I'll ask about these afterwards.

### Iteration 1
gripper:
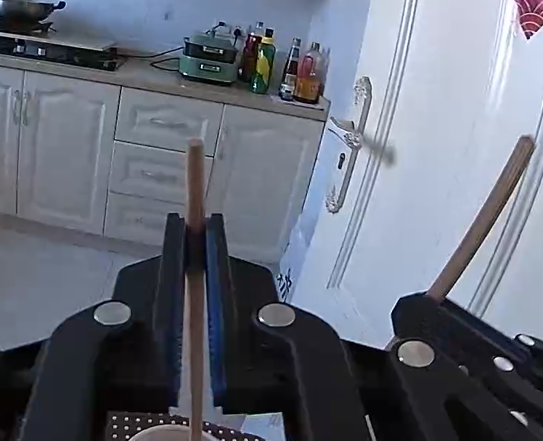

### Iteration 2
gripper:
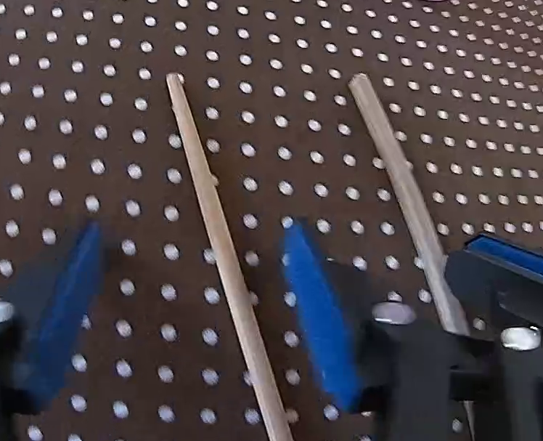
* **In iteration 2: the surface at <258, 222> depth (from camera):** 14 cm.
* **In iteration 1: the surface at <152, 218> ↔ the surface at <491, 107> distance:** 158 cm.
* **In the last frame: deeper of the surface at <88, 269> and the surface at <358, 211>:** The surface at <358, 211>.
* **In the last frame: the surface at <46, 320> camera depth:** 8 cm.
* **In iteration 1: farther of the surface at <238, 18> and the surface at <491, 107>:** The surface at <238, 18>.
